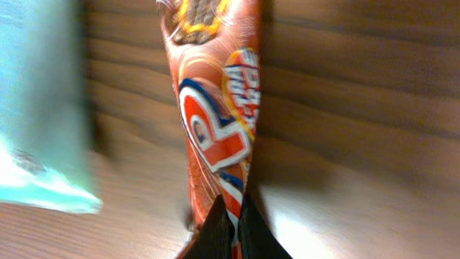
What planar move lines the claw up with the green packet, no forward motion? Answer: It needs 0.074 m left and 0.012 m up.
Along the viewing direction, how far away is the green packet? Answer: It's roughly 0.095 m from the lens.
